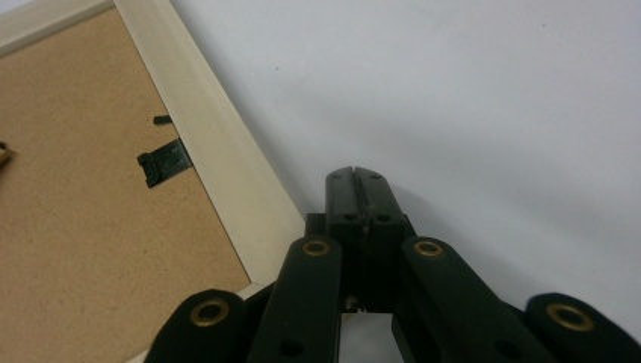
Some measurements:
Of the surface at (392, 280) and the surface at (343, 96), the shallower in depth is the surface at (392, 280).
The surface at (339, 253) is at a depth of 7.2 cm.
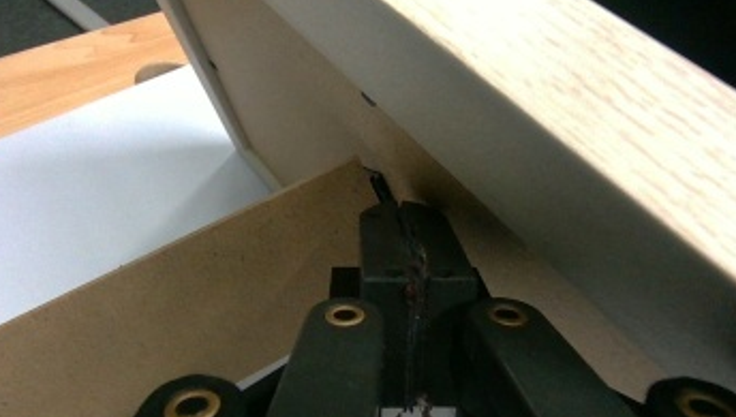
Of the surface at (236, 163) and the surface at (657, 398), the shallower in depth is the surface at (657, 398).
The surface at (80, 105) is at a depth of 31.7 cm.
